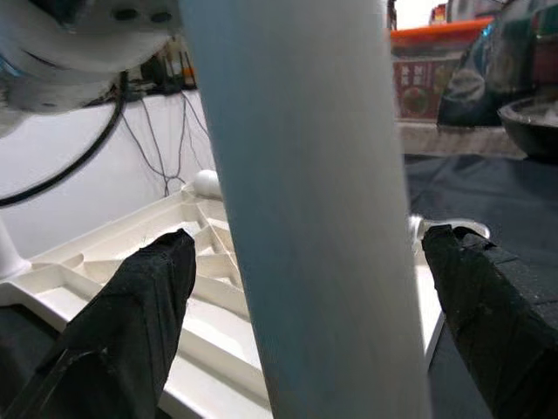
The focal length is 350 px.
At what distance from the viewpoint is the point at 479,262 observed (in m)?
0.079

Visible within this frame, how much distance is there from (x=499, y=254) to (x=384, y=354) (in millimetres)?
35

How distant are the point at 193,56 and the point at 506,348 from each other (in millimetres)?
88

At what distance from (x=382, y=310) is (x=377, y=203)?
0.026 meters

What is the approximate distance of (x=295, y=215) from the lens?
0.075 m

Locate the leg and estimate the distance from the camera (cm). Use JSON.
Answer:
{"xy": [305, 218], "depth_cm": 7.5}

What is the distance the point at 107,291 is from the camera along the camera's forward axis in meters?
0.073

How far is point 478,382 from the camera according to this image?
78 millimetres

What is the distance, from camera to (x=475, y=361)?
0.078 metres

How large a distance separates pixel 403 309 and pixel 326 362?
23mm

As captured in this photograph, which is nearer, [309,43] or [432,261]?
[309,43]

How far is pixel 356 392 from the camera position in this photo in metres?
0.083

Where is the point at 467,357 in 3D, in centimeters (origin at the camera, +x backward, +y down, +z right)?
(-8.0, 3.5, 4.4)

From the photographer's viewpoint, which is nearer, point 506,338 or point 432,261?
point 506,338

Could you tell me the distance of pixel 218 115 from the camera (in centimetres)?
7.7

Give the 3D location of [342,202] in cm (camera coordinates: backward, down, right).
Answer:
(-7.5, 0.0, 1.4)

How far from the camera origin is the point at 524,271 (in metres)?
0.073
